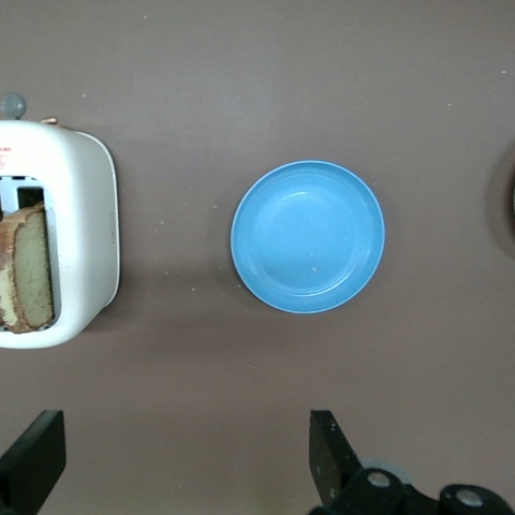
Using the gripper's own axes, the move from the fingertips to the blue plate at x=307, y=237 is 5 inches to the right, 2 inches up and 15 inches forward.
Using the gripper's own axes, the move from the fingertips to the white toaster is 5 inches to the left, 3 inches up and 10 inches forward.
